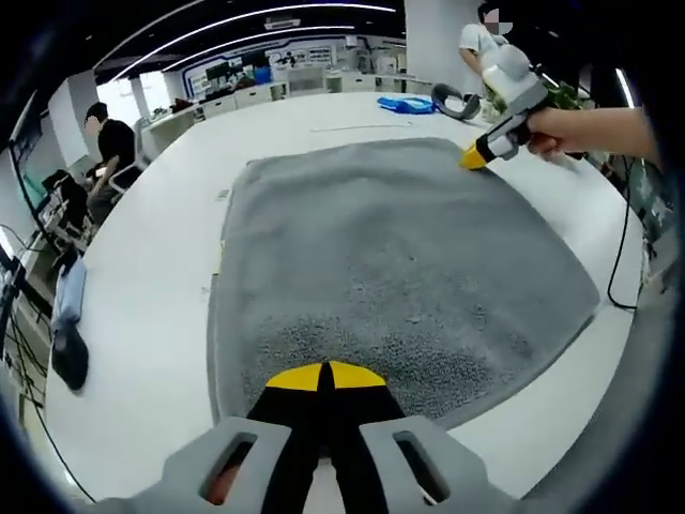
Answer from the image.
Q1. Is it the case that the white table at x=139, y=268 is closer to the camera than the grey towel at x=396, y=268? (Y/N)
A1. N.

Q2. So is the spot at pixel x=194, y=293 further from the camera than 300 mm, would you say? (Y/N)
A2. N.

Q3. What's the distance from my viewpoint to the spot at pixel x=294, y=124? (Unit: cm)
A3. Roughly 44.4 cm.

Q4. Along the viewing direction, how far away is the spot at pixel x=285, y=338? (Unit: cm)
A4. Roughly 12.7 cm.

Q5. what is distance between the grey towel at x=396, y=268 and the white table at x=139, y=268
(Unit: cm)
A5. Roughly 26.2 cm.

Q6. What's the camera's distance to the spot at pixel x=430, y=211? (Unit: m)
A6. Roughly 0.199 m.

